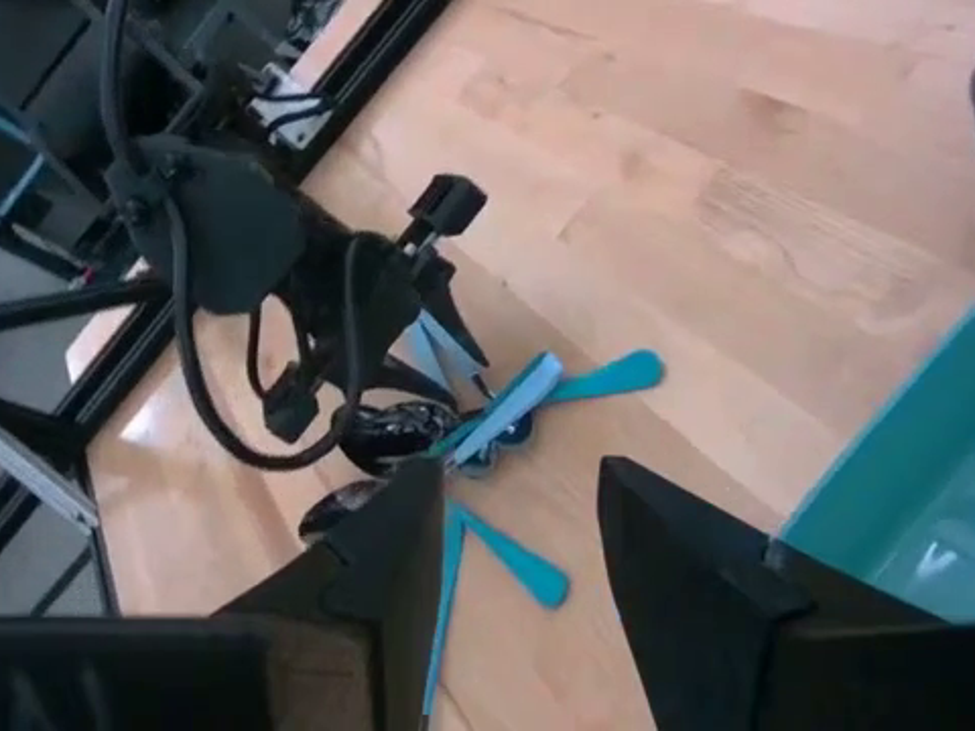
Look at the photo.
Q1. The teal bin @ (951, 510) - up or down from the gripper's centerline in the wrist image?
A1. down

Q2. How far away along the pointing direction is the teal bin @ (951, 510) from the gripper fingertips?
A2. 13.2 cm

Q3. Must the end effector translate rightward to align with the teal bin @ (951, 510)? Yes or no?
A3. yes

